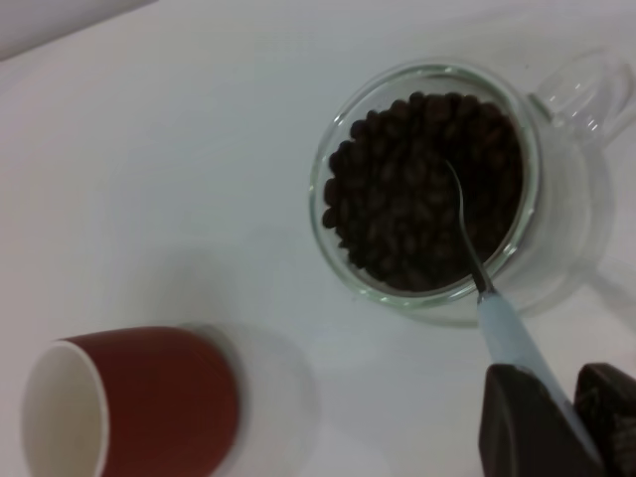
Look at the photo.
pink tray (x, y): Not in the image.
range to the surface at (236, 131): 374 millimeters.
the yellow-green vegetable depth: Can't see any yellow-green vegetable.
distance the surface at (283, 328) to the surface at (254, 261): 44 millimeters.
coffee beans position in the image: (397, 209)
